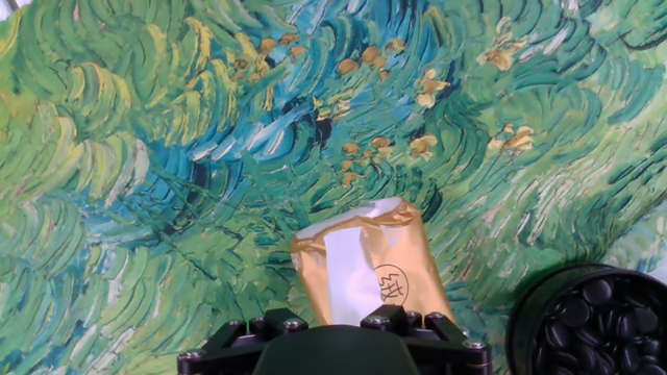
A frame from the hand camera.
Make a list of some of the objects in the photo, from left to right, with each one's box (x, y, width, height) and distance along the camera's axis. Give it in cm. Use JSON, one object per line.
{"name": "orange paper package", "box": [292, 198, 163, 127], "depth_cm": 30.2}
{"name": "black round container", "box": [507, 265, 160, 110], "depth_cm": 34.0}
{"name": "black glossy bean", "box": [545, 321, 26, 28], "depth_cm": 33.6}
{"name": "black glossy bean", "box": [560, 297, 30, 30], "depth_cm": 33.8}
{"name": "black glossy bean", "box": [574, 344, 24, 29], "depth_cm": 33.4}
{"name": "black glossy bean", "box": [574, 326, 28, 22], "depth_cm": 33.6}
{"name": "black glossy bean", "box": [583, 279, 30, 27], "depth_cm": 34.1}
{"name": "black glossy bean", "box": [604, 307, 17, 29], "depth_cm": 33.9}
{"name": "black glossy bean", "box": [616, 311, 22, 29], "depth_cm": 33.9}
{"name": "black glossy bean", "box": [621, 344, 19, 27], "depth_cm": 33.7}
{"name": "black glossy bean", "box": [623, 293, 27, 15], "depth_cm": 34.1}
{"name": "black glossy bean", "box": [635, 308, 25, 25], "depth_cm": 34.0}

